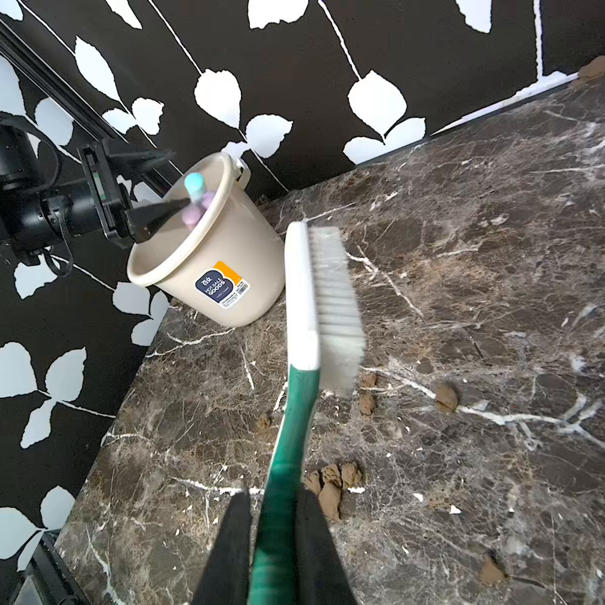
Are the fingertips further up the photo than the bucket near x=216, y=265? No.
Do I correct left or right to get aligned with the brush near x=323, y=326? Measured against the claw, the brush near x=323, y=326 lies right.
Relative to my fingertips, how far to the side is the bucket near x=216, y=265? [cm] Lining my fingers up with the bucket near x=216, y=265 takes a sideways move of 7.4 centimetres to the left.
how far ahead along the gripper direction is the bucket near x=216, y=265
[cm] Looking down the gripper's axis, the fingertips are behind the bucket near x=216, y=265 by 36.0 centimetres.
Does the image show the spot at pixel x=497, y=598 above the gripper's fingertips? No.
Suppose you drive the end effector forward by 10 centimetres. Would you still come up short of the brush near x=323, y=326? No.
